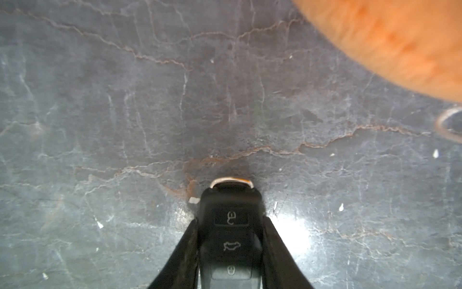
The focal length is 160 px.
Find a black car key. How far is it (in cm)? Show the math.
Position in the image: (230, 216)
Edge pixels: (198, 233), (262, 233)
Size in pixels = 262 − 198 = 64 px
Actual size ≈ 3.0 cm
Distance from the camera = focal length × actual size / size in pixels = 160 × 3.0 / 64 = 7.5 cm
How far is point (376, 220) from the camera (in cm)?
9.6
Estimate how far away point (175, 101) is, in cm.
8.0
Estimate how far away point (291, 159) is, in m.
0.087
